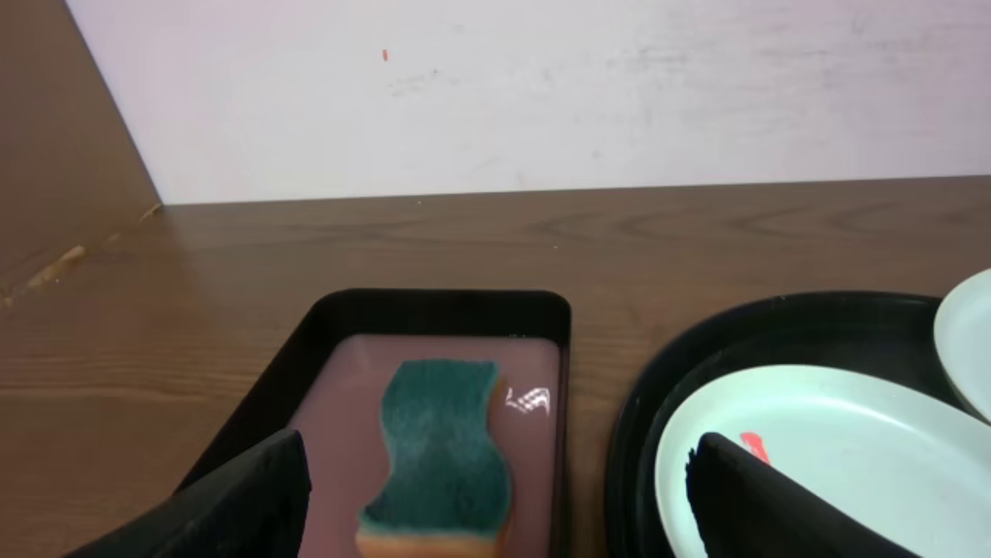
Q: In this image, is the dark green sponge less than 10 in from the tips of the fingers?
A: yep
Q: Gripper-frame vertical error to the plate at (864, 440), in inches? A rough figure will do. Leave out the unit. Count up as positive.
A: -5
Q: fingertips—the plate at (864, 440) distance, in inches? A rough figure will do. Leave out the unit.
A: 11
